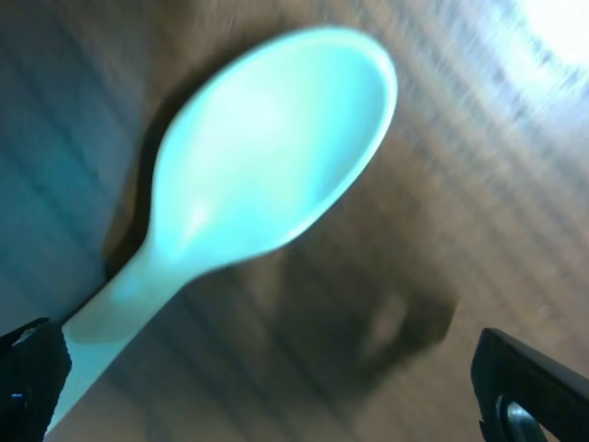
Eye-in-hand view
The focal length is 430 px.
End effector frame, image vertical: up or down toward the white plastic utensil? Up, in the camera frame.
